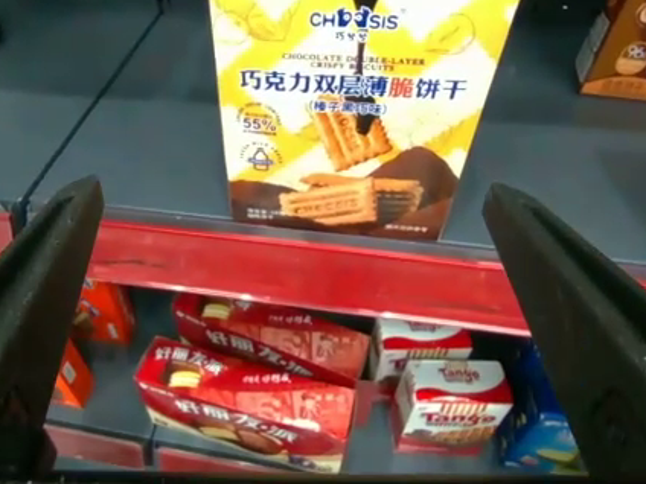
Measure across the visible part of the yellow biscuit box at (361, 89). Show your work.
True size ≈ 10.9 cm
Edges: (217, 89), (487, 90)
Size in the image = √((487 − 217)² + (90 − 89)²) = 270 px
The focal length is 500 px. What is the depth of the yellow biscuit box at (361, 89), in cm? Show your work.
Depth = focal length × true size / size in the image = 500 × 10.9 / 270 = 20.2 cm
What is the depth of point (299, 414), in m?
0.497
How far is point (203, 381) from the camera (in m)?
0.524
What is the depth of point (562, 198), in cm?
28.7
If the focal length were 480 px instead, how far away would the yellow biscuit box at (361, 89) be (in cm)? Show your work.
Depth = focal length × true size / size in the image = 480 × 10.9 / 270 = 19.4 cm
